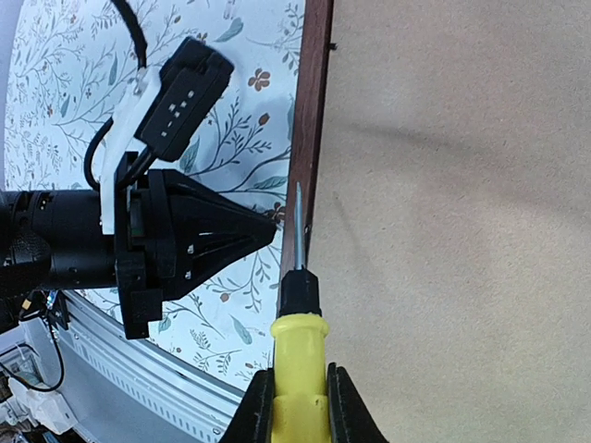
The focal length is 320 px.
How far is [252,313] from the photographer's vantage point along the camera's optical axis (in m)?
0.250

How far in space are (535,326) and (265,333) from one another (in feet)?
0.678

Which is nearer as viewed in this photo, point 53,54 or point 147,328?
point 147,328

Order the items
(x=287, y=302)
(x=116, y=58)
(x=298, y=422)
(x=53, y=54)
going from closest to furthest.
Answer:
(x=298, y=422) → (x=287, y=302) → (x=116, y=58) → (x=53, y=54)

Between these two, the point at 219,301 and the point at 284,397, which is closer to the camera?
the point at 284,397

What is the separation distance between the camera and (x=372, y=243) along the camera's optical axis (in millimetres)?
193

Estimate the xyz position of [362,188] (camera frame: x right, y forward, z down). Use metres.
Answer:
(0.040, 0.188, -0.020)

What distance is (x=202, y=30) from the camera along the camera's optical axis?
0.703 ft

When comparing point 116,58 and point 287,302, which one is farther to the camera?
point 116,58

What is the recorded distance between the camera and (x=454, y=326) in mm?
183

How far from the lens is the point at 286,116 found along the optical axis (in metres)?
0.204

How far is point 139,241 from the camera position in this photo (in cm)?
12.3

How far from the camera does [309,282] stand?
10.5cm

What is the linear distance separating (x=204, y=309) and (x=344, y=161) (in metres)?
0.180

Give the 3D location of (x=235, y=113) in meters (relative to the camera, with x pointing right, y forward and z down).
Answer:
(-0.044, 0.218, -0.079)

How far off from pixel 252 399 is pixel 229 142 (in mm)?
188

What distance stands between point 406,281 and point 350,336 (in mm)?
58

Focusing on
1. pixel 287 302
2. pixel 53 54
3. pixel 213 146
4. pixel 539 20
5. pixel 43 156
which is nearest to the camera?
pixel 287 302

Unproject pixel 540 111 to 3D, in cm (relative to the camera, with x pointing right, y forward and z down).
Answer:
(14.3, 13.8, -6.4)

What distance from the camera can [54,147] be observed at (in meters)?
0.325

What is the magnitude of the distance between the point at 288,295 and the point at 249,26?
0.644 ft

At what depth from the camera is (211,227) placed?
0.166m

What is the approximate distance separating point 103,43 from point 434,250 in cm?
36.8
